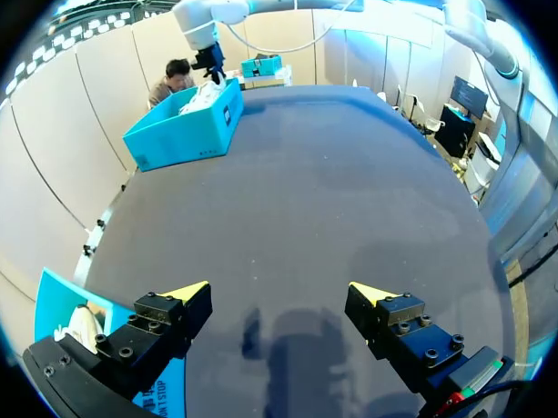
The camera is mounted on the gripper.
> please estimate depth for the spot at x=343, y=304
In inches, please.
Roughly 8.9 in.
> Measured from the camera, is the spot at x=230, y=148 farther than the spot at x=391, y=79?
No.
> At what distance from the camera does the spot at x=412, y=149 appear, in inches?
Roughly 17.4 in.
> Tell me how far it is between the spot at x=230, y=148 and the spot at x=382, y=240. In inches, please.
Roughly 16.9 in.
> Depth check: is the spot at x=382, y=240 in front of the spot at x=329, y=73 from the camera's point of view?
Yes.
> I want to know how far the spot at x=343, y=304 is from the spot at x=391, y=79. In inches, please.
Roughly 94.1 in.
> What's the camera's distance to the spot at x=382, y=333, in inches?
Roughly 2.4 in.
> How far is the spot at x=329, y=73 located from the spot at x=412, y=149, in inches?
Roughly 77.6 in.
